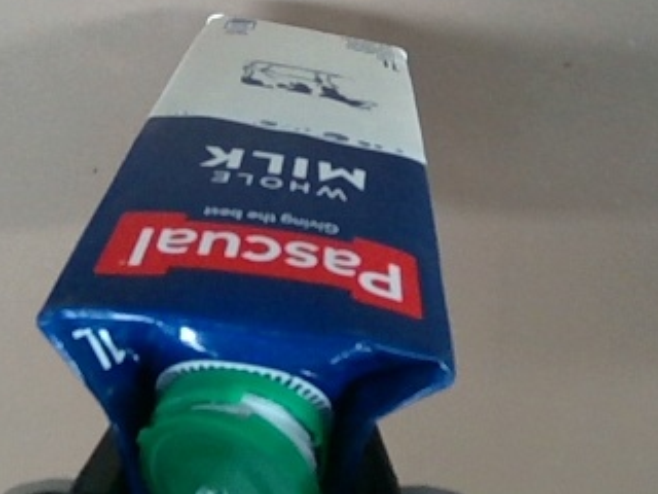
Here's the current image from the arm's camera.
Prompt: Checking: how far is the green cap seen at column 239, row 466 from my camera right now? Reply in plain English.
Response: In this image, the depth of the green cap seen at column 239, row 466 is roughly 117mm.

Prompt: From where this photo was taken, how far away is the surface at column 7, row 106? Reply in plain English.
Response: The surface at column 7, row 106 sits 352mm from the camera.

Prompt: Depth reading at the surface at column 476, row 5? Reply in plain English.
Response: The camera is separated from the surface at column 476, row 5 by 323mm.

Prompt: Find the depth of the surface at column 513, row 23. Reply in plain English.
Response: The surface at column 513, row 23 appears at a camera distance of 326mm.

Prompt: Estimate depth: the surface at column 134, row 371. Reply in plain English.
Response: The surface at column 134, row 371 has a depth from the camera of 121mm.

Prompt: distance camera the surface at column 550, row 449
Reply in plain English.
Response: The surface at column 550, row 449 sits 435mm from the camera.

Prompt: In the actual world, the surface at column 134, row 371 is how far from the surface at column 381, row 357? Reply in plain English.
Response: In the real scene, the surface at column 134, row 371 and the surface at column 381, row 357 are separated by 37mm, point to point.

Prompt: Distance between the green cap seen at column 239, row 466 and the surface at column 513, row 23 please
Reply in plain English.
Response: Going straight from the green cap seen at column 239, row 466 to the surface at column 513, row 23 covers 259mm.

